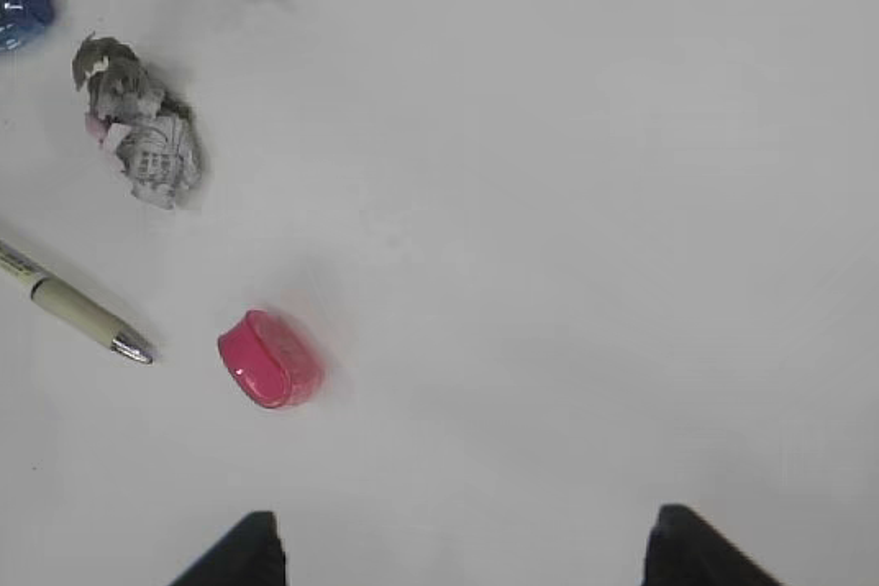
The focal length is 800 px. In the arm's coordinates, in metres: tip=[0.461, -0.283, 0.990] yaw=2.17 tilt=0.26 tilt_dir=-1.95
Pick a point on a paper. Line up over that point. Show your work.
Paper: at (141, 127)
Where the gripper would land: (525, 320)
Gap right in the picture: about -0.151 m
Gap up in the picture: about 0.074 m
Picture right, in the arm's axes = (cos(yaw), sin(yaw)) = (cos(2.17), sin(2.17)) = (-0.564, 0.826)
Picture up, in the arm's axes = (-sin(yaw), cos(yaw)) = (-0.826, -0.564)
Move = gap right * picture right + gap up * picture up = -0.151 * (-0.564, 0.826) + 0.074 * (-0.826, -0.564) = (0.024, -0.166) m
New position = tip + move = (0.461, -0.283) + (0.024, -0.166) = (0.485, -0.449) m
Length of the move = sqrt(0.024^2 + (-0.166)^2) = 0.168 m
Already lined up (within 0.02 m)? 0.168 >= 0.02, so no
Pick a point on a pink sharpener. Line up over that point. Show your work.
Pink sharpener: at (264, 353)
Where the gripper would land: (525, 320)
Gap right in the picture: about -0.096 m
Gap up in the picture: about -0.009 m
Picture right, in the arm's axes = (cos(yaw), sin(yaw)) = (cos(2.17), sin(2.17)) = (-0.564, 0.826)
Picture up, in the arm's axes = (-sin(yaw), cos(yaw)) = (-0.826, -0.564)
Move = gap right * picture right + gap up * picture up = -0.096 * (-0.564, 0.826) + (-0.009) * (-0.826, -0.564) = (0.062, -0.074) m
New position = tip + move = (0.461, -0.283) + (0.062, -0.074) = (0.523, -0.357) m
Length of the move = sqrt(0.062^2 + (-0.074)^2) = 0.097 m
Already lined up (within 0.02 m)? 0.097 >= 0.02, so no
